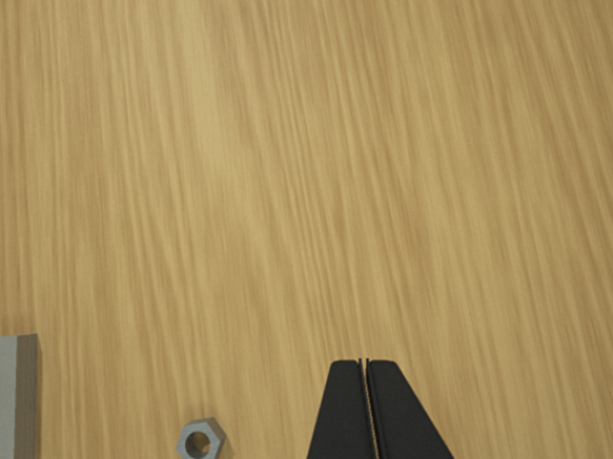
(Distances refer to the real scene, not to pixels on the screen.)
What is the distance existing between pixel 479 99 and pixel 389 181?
3.27 inches

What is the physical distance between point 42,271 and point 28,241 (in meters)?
0.026

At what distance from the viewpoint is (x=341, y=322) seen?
30.9cm

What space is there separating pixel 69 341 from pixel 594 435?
1.133 feet

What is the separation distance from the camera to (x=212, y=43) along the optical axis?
351 mm

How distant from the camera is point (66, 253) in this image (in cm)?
34.6

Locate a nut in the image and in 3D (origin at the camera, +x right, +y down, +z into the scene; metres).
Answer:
[189, 447], at (-0.075, 0.140, 0.305)

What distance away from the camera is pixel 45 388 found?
0.334 meters

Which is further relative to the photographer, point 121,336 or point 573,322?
point 121,336

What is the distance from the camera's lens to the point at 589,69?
1.006 ft

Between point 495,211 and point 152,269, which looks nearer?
point 495,211

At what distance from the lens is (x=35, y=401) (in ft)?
1.092

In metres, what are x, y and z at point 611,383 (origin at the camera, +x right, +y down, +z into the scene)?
(0.183, 0.093, 0.280)

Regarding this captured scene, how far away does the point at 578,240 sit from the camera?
0.963 feet

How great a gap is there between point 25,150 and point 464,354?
35.0 centimetres

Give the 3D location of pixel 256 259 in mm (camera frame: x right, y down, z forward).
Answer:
(-35, 21, 324)

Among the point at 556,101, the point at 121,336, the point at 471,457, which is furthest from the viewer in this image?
the point at 121,336

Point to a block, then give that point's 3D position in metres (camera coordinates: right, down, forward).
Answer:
[7, 403], at (-0.197, 0.115, 0.316)

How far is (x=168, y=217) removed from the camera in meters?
0.338
